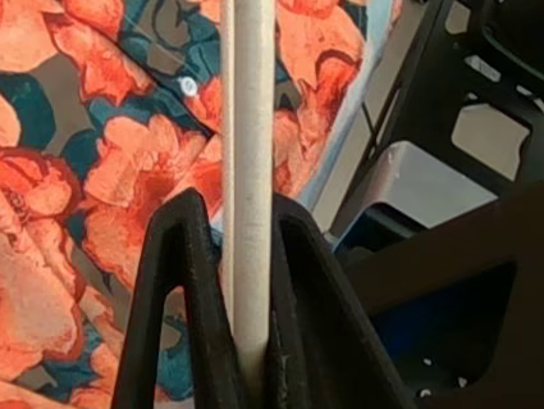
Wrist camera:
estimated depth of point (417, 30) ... 0.647 metres.
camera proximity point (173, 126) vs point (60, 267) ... Point (60, 267).
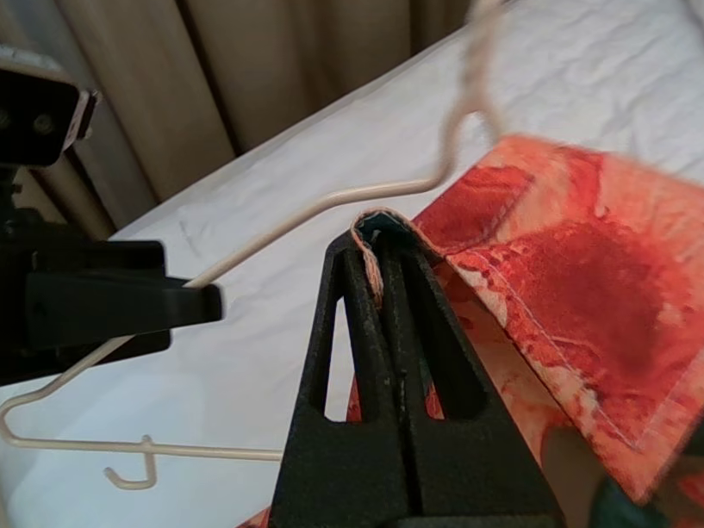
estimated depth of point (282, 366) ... 0.633 metres.
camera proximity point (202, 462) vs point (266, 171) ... Point (202, 462).
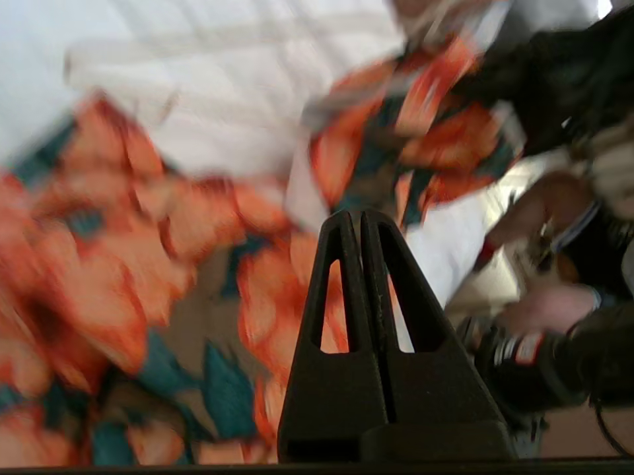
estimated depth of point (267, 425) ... 0.237 metres.
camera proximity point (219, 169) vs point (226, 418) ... Point (226, 418).
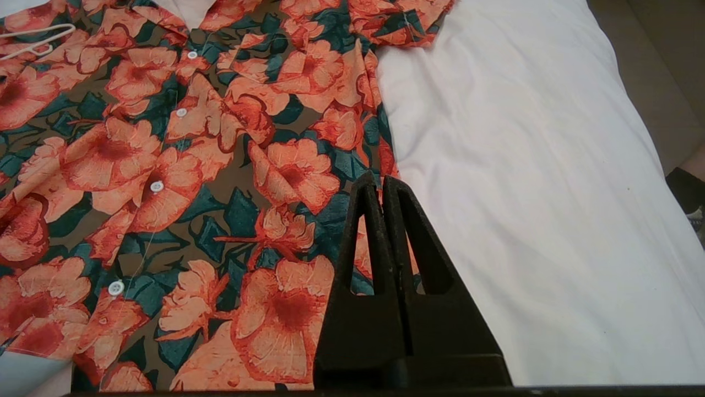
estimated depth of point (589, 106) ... 0.387 metres.
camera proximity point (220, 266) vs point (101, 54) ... Point (220, 266).
